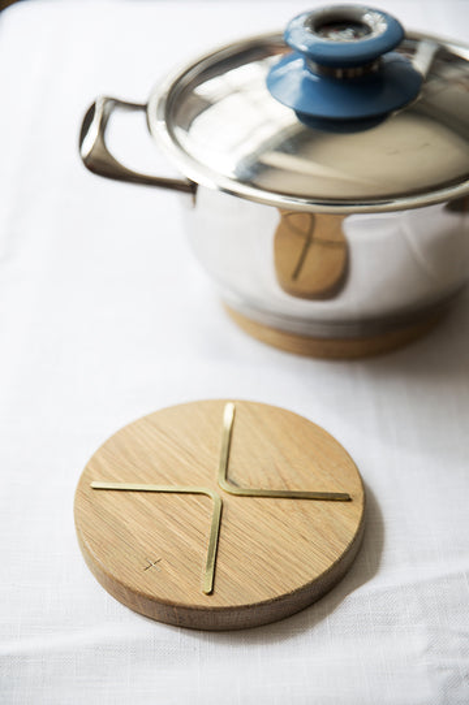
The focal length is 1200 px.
the blue lid knob seen at <344, 68> how wide
Answer in mm.
=> 86 mm.
Does a 80 mm opening suffice to grasp the brass cross inlay seen at <218, 498> across its width? Answer yes or no.
=> No.
how wide the round wooden trivet seen at <249, 526> is (mm)?
=> 161 mm.
Estimate the camera's range to the round wooden trivet seen at <249, 526>. Answer in mm.
=> 668 mm.
